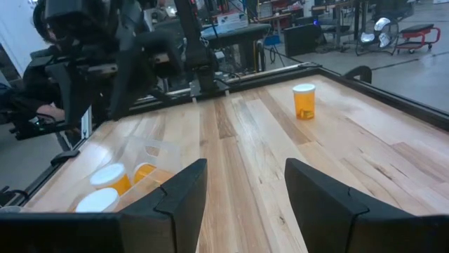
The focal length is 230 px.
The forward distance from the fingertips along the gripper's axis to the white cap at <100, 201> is 112 millimeters.
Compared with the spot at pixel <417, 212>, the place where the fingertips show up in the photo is higher.
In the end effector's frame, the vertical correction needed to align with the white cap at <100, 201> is 109 millimeters down.
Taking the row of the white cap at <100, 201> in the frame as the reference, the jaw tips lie above it.
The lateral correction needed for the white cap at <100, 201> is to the left.
